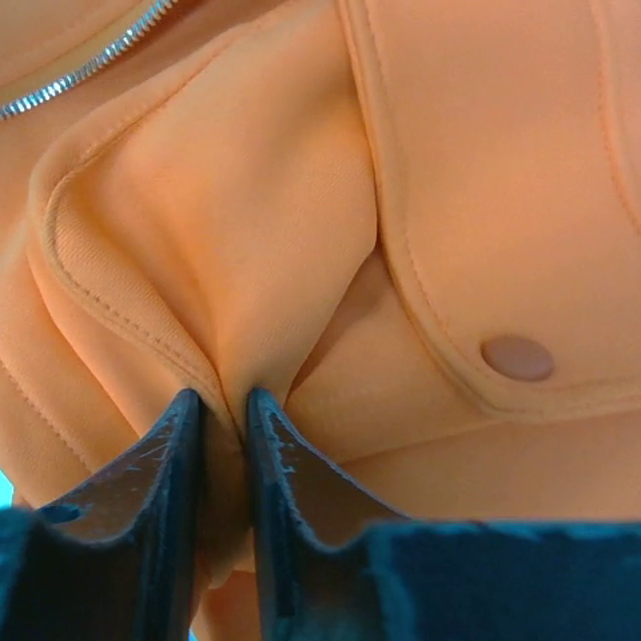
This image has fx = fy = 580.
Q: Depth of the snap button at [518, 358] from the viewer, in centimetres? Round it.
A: 15 cm
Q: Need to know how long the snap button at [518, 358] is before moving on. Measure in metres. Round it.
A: 0.02 m
